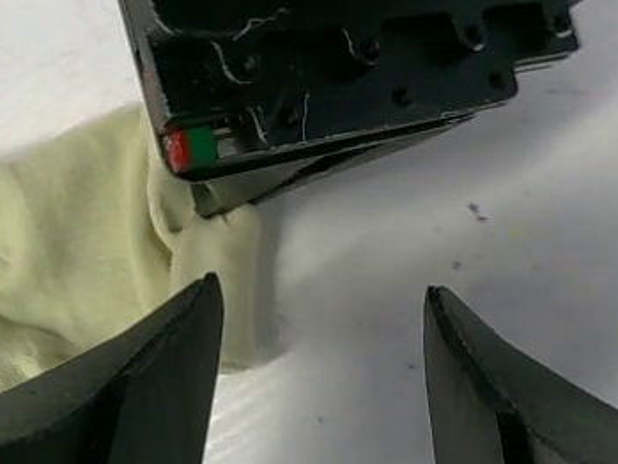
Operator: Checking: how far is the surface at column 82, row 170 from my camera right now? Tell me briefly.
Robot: 19.6 cm from the camera.
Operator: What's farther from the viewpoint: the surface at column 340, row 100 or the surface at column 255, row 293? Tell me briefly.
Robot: The surface at column 255, row 293 is further.
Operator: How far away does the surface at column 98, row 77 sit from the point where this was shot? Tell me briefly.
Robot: That's 20.8 cm.
